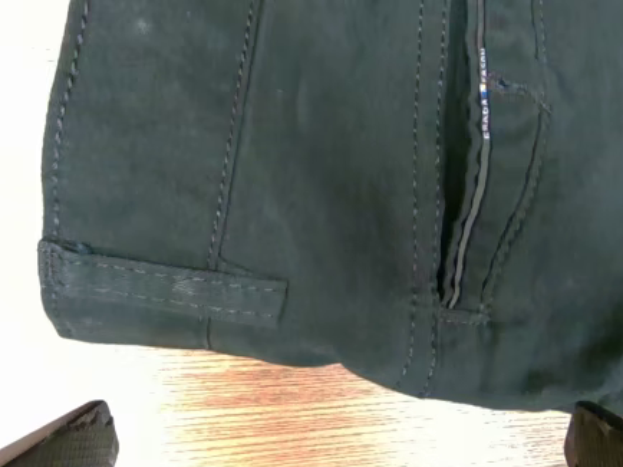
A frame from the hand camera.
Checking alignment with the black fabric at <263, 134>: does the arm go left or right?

left

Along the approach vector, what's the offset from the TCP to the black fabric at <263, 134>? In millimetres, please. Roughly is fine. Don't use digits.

seventy-eight millimetres

